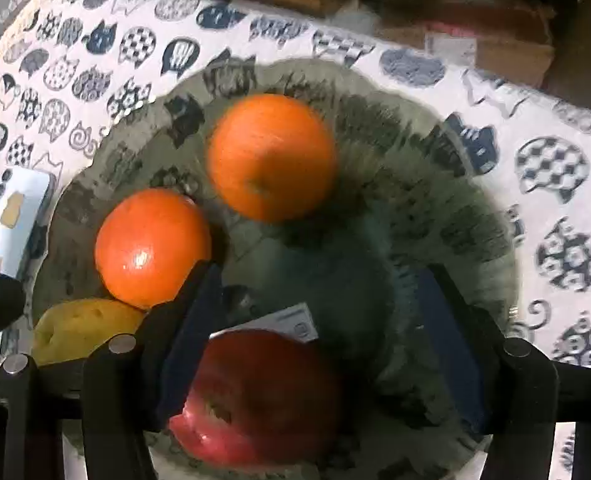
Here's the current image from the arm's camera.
How far are the surface at (x=365, y=117) and the red apple located at (x=265, y=394) from each other?
~15.4 cm
In this picture, how far from the camera is the surface at (x=365, y=117)?
~20.8 cm
distance from camera to the red apple located at (x=265, y=394)?
~13.8 cm
How much distance separates the camera from the surface at (x=56, y=335)?
~14.7 cm
Check whether the distance from the camera to the surface at (x=398, y=336) exceeds 10 cm.
yes
Which is nearer in depth, the surface at (x=174, y=53) or the surface at (x=588, y=62)?
the surface at (x=174, y=53)
